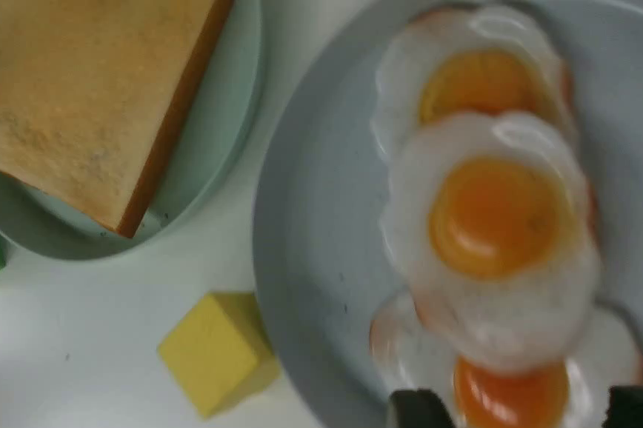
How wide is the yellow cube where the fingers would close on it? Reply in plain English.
Probably around 0.042 m.

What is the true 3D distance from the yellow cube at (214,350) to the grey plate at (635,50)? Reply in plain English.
It comes to 0.187 m.

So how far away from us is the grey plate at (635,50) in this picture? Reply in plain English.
I'd say 0.234 m.

